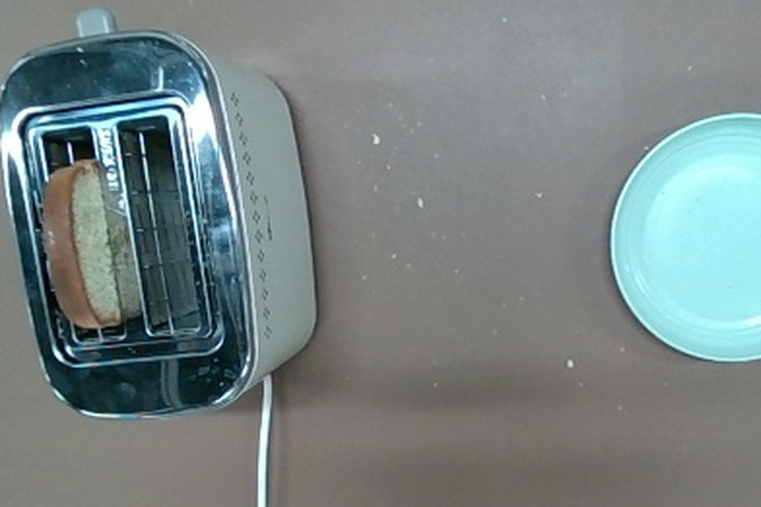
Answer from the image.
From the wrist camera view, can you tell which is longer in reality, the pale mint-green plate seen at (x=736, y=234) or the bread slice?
The pale mint-green plate.
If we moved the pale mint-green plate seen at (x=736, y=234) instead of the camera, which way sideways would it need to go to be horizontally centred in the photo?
Left.
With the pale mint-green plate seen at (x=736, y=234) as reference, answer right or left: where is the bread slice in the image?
Left.
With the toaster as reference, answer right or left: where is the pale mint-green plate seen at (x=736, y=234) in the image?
Right.
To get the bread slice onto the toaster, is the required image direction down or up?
Up.
